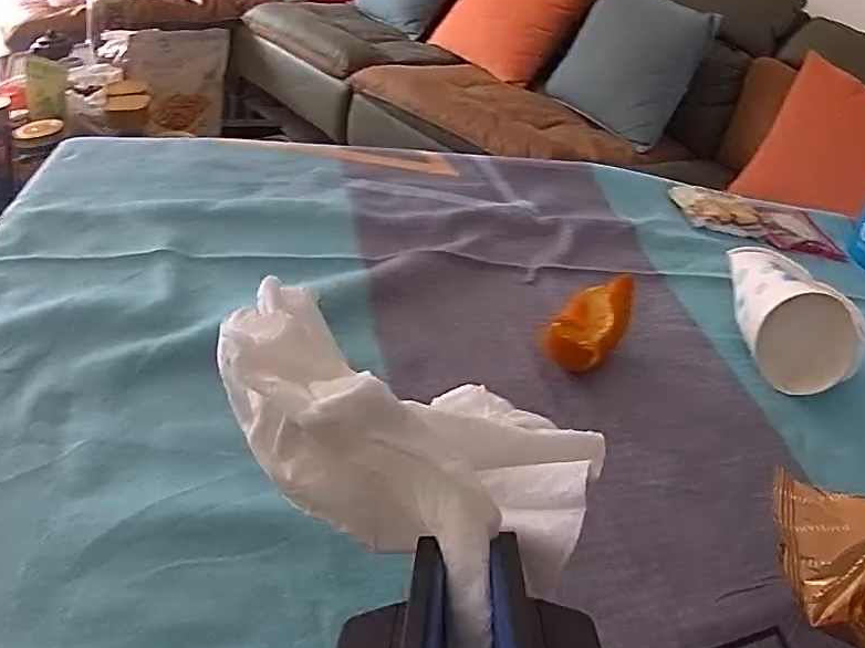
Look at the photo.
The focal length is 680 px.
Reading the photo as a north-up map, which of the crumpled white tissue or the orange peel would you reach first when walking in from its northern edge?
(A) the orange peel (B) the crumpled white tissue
(A) the orange peel
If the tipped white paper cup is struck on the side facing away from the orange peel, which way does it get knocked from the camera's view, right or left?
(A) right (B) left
(B) left
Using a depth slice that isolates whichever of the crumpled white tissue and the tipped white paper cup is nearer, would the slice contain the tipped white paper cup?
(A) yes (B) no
(B) no
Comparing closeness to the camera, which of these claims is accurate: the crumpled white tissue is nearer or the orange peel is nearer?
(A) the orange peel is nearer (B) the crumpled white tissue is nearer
(B) the crumpled white tissue is nearer
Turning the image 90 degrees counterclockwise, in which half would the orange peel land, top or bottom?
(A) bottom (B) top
(B) top
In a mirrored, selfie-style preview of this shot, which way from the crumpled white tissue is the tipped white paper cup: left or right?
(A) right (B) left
(B) left
